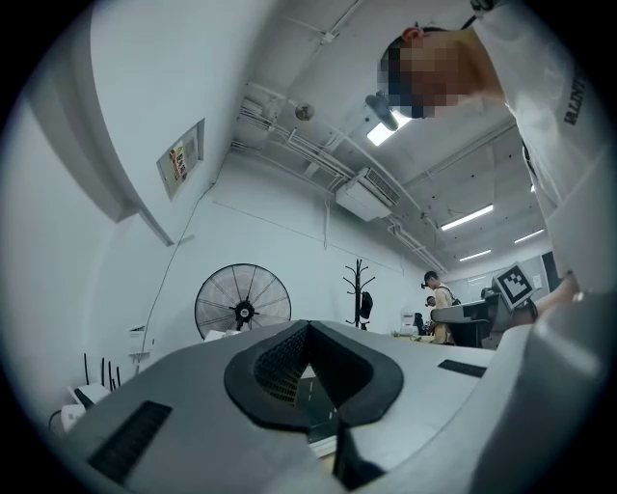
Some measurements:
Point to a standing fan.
(243, 302)

